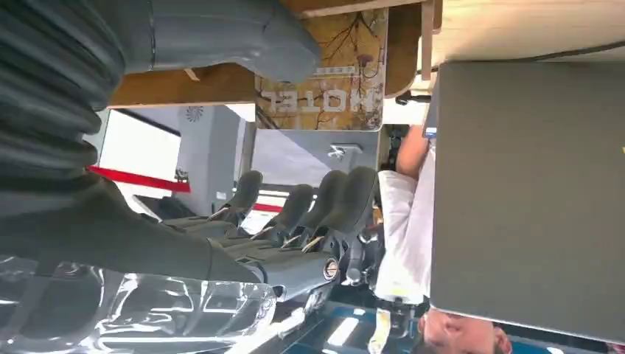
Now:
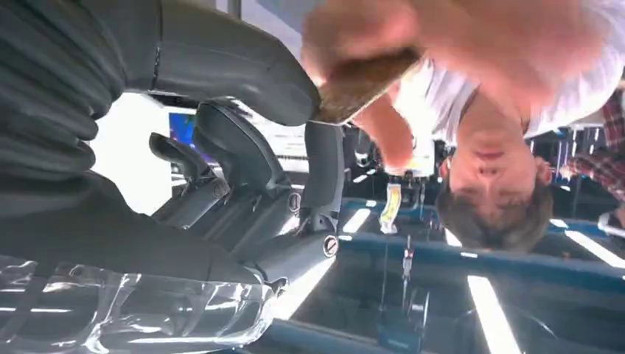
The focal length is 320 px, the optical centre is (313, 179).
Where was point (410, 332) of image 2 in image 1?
out of view
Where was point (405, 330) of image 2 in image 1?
out of view
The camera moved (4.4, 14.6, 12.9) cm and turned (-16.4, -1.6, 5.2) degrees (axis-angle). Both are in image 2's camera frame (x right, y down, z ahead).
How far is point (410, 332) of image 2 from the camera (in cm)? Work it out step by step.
Match in image 1: out of view, so can't triangulate
Depth by eye ~ 206.2 cm
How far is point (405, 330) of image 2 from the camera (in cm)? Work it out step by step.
Match in image 1: out of view, so can't triangulate
Depth by eye ~ 207.4 cm
